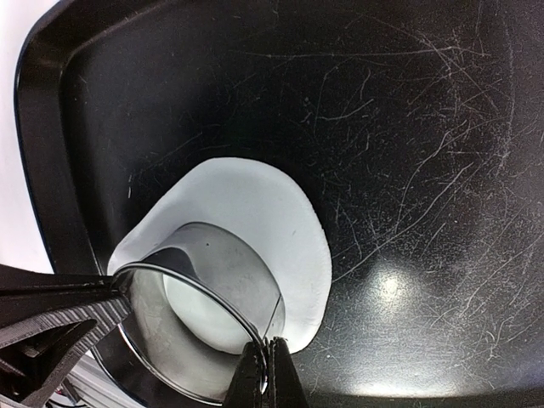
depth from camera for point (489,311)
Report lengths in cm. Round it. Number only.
9

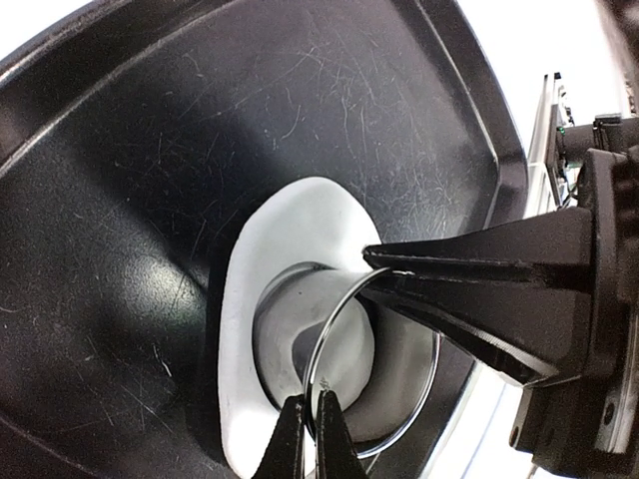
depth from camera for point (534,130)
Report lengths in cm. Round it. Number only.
35

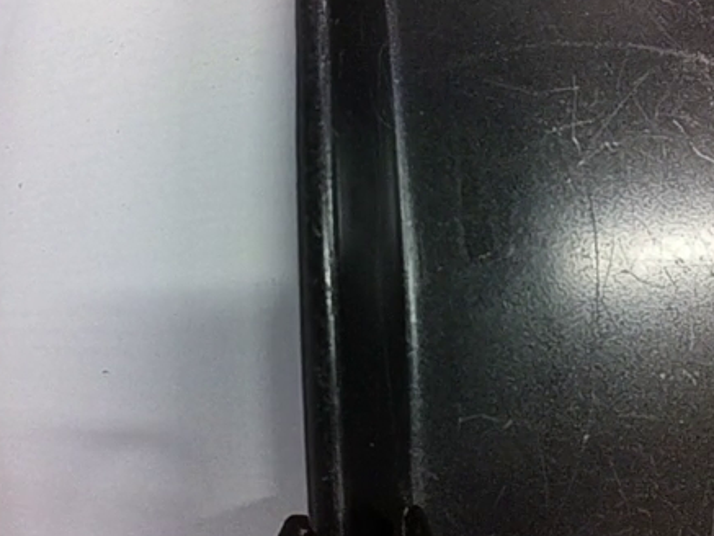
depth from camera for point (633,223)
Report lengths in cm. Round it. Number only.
10

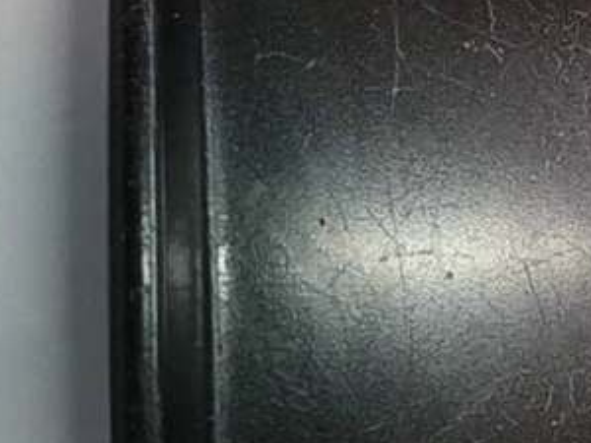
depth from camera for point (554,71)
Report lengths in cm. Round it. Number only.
13

